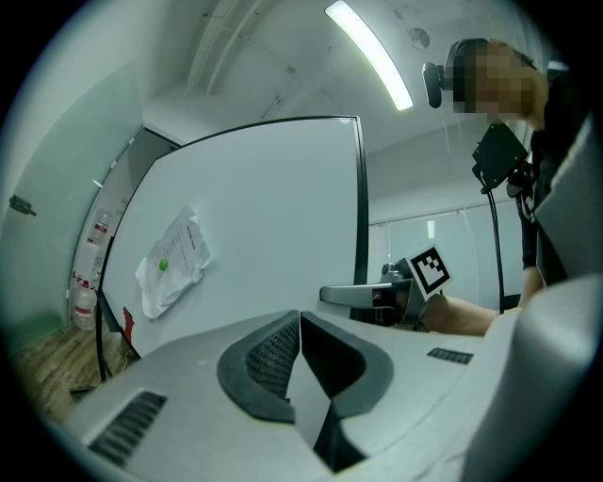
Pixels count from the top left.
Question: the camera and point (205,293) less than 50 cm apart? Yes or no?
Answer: Yes

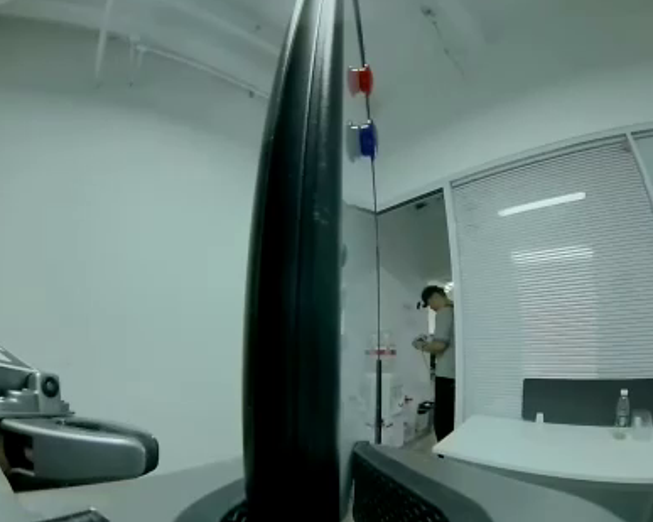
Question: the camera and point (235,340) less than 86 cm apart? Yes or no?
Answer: No

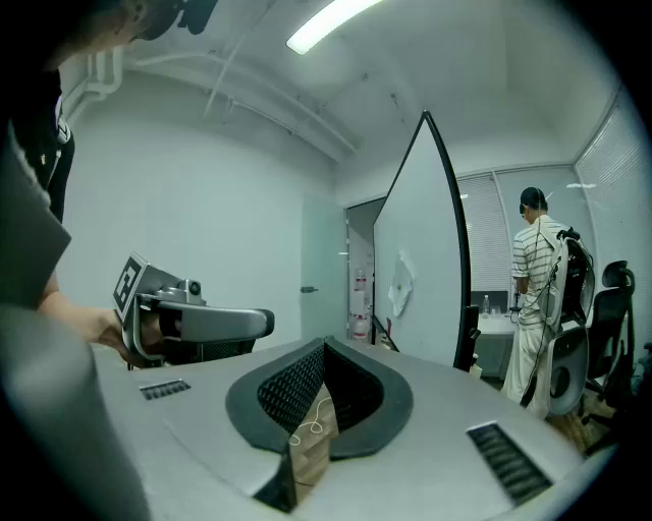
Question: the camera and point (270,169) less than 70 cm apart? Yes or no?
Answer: No

